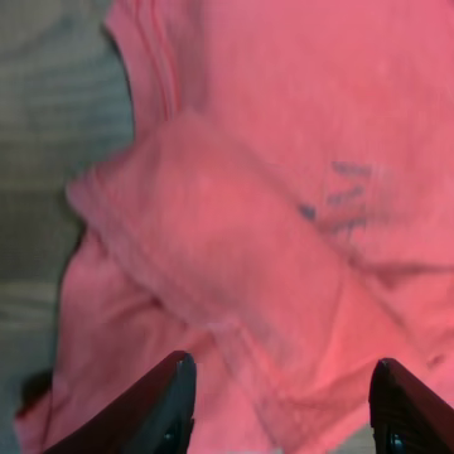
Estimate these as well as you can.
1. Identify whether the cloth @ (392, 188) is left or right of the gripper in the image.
right
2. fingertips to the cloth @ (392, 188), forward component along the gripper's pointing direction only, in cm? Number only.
16.2
